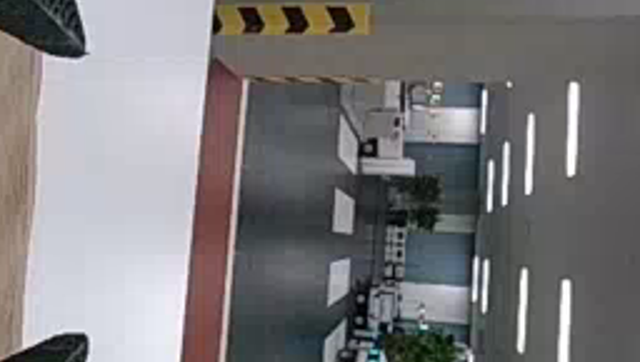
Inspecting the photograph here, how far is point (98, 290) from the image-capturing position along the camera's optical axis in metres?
0.419

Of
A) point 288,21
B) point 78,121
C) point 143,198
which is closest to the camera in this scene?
point 78,121

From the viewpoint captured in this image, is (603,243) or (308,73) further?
(603,243)

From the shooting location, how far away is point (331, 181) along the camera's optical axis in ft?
21.704

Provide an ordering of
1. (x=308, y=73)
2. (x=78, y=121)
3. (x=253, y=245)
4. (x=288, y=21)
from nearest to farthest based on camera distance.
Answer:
(x=78, y=121) < (x=288, y=21) < (x=308, y=73) < (x=253, y=245)

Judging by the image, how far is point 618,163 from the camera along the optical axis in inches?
191.57

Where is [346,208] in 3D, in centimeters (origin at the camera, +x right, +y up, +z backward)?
(37.2, -40.2, -789.1)

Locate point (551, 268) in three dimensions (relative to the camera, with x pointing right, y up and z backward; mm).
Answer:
(2969, -1130, -7036)

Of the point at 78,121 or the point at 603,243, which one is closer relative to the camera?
the point at 78,121

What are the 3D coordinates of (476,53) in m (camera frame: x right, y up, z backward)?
(0.690, 0.565, -2.438)

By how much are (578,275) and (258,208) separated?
3897mm

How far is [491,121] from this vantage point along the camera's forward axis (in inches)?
440.62

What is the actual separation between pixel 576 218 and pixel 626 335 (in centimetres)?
189.8

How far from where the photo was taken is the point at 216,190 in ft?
9.876

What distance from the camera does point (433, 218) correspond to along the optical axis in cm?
1191.6

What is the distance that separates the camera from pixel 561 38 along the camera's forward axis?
221.9 cm

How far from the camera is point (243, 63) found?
2799mm

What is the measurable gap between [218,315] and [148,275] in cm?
275.9

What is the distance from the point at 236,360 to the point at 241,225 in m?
0.874

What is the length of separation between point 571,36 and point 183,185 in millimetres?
2081

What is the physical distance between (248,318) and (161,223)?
3.289 metres

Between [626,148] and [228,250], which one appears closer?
[228,250]

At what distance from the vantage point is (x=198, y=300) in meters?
2.863
